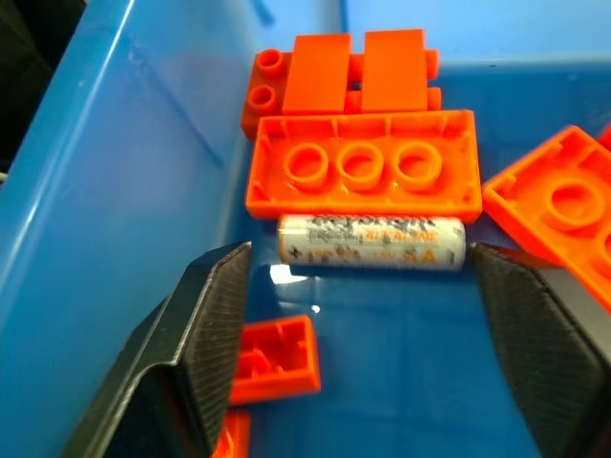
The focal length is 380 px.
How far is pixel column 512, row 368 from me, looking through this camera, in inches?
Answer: 3.1in
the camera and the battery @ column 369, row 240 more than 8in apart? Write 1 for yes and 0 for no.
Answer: 0
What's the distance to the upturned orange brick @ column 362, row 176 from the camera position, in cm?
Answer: 11.1cm
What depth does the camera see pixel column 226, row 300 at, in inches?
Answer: 3.1in
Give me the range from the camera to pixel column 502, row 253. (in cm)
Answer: 8.4cm
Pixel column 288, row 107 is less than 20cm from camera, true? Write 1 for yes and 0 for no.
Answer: 1
